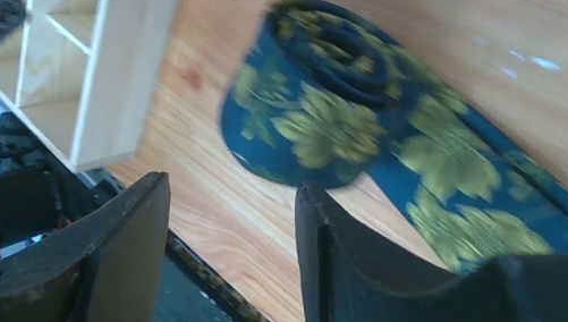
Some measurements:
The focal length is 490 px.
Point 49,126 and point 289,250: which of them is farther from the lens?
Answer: Point 49,126
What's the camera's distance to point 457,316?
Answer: Around 0.044 m
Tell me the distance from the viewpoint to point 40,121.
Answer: Around 0.341 m
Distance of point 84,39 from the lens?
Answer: Around 0.309 m
